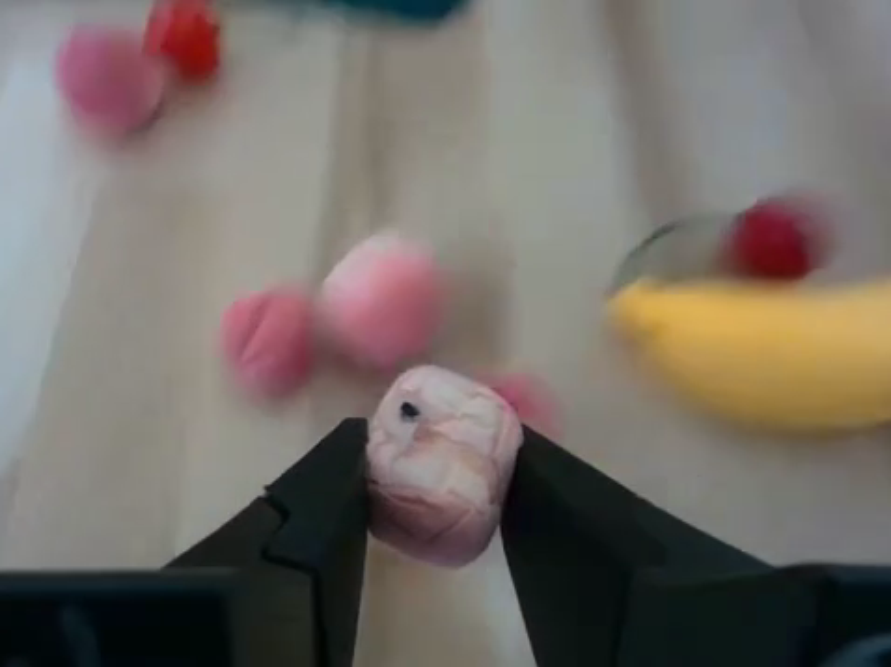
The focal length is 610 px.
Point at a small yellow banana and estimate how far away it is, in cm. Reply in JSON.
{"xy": [798, 360], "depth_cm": 14.2}
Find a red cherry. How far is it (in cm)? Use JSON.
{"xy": [772, 241], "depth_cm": 16.7}
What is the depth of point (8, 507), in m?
0.155
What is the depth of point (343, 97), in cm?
21.5
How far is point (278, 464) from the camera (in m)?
0.160
